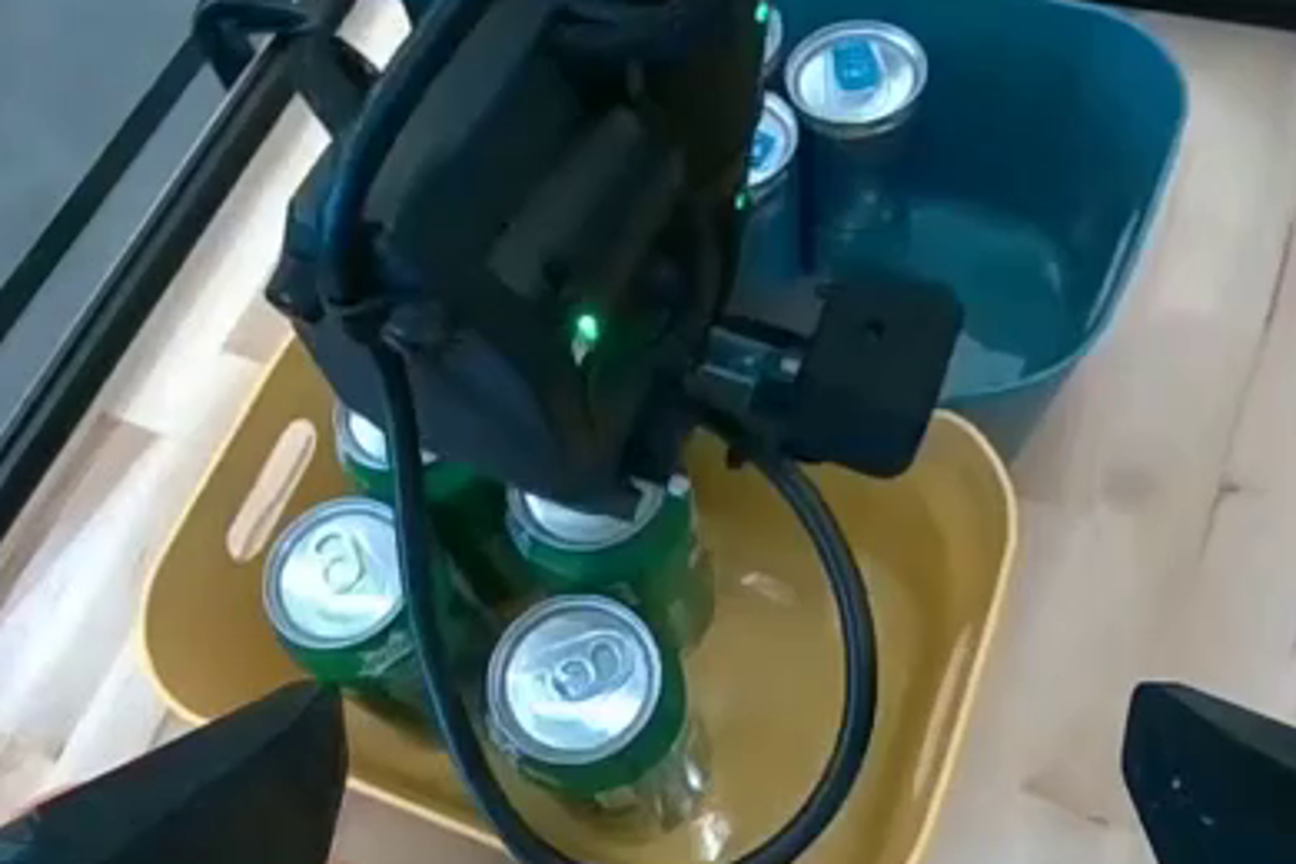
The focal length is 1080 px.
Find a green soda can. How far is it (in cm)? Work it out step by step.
Position in the image: (593, 726)
Edges: (540, 780), (667, 653)
Size in pixels = sqrt((667 - 540)^2 + (780 - 653)^2) = 180 px
Real size: about 5.6 cm
Depth = focal length * real size / size in pixels = 1080 * 5.6 / 180 = 33.6 cm
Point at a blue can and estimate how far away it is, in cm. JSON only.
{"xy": [859, 64], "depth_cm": 40.4}
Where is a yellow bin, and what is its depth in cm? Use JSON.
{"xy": [935, 516], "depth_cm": 39.6}
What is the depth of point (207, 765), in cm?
8.3
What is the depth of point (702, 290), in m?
0.262
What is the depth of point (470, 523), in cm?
39.9
